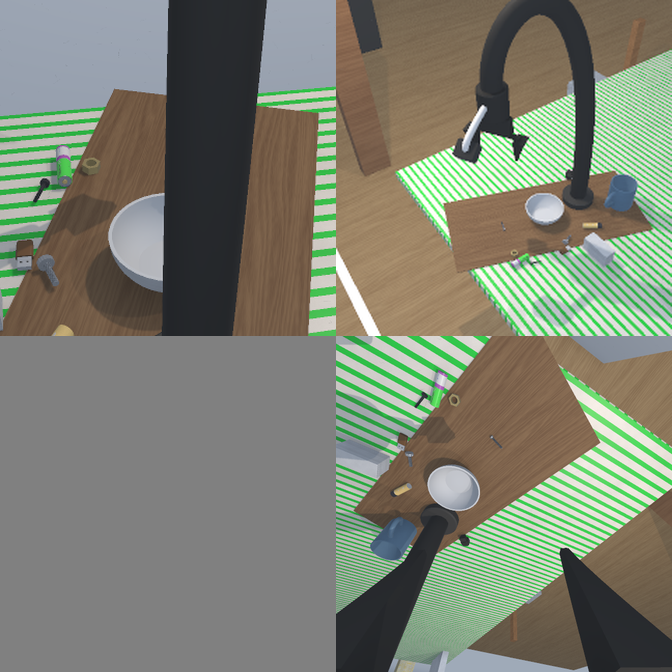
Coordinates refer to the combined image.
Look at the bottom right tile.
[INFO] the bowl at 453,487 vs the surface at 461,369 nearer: surface at 461,369
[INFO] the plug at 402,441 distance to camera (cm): 32.3
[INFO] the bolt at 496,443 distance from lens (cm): 32.2
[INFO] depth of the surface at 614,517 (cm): 42.3
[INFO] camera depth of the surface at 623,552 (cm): 181.7
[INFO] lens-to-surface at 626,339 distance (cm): 62.4
